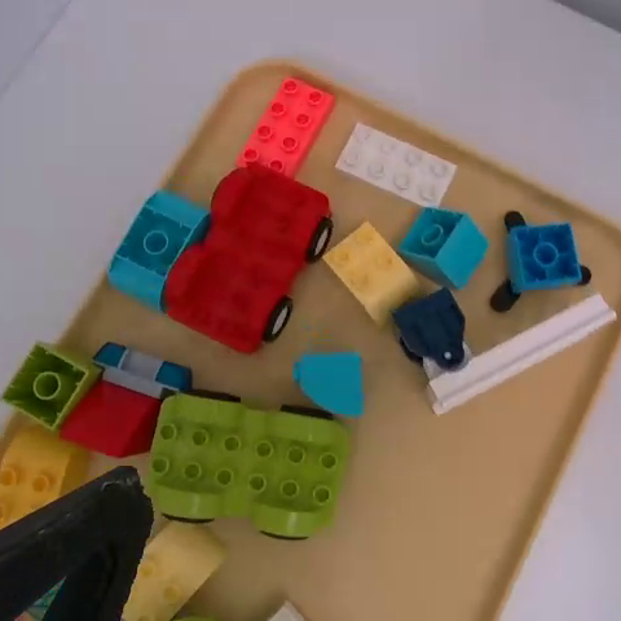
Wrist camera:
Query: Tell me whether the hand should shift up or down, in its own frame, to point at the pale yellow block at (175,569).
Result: down
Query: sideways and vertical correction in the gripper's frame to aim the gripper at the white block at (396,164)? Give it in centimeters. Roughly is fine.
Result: right 1 centimeter, up 2 centimeters
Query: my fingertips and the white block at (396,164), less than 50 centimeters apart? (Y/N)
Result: Y
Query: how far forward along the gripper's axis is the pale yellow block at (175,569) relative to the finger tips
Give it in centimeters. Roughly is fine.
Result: 9 centimeters
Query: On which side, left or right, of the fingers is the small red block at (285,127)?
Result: left
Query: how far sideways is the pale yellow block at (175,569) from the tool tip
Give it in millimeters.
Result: left 102 millimeters
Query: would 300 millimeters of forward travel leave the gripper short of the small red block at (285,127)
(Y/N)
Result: N
